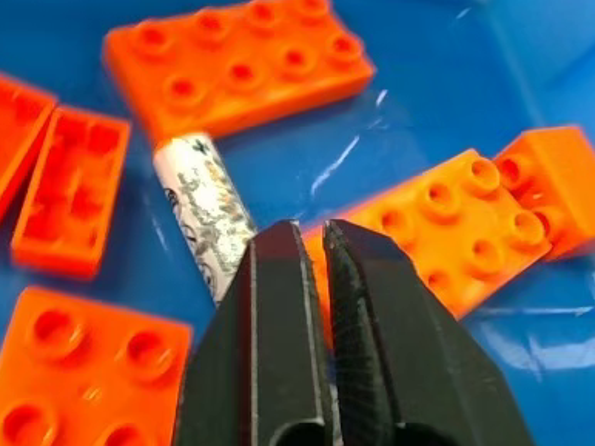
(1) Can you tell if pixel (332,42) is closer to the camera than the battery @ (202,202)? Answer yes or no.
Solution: no
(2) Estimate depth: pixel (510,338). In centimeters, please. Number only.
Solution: 15.6
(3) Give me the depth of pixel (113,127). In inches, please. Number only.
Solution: 5.0
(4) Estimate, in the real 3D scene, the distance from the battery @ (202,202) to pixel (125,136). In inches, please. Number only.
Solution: 0.9
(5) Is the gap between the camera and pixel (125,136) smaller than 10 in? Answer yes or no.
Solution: yes
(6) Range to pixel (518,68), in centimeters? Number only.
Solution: 20.7
